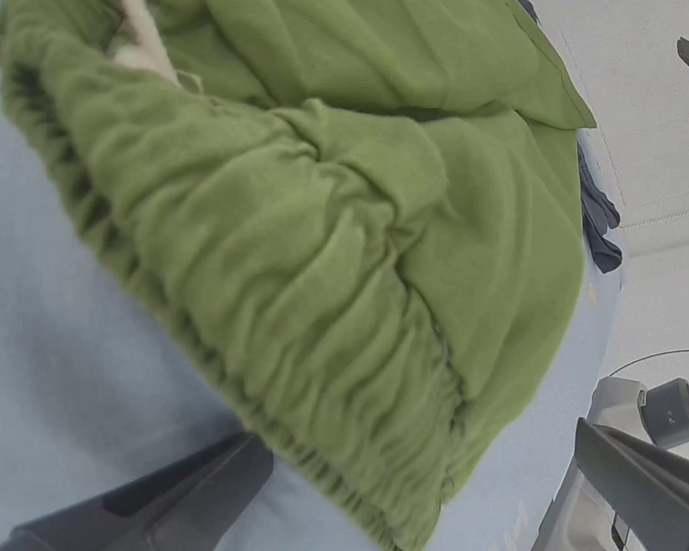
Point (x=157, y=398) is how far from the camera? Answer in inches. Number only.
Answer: 3.0
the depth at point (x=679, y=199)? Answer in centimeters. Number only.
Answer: 48.9
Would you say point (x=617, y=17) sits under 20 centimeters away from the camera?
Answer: nope
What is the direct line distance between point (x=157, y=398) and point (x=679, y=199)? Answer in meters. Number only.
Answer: 0.902
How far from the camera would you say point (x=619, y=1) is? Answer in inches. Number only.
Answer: 17.9
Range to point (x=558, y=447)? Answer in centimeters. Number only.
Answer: 20.6
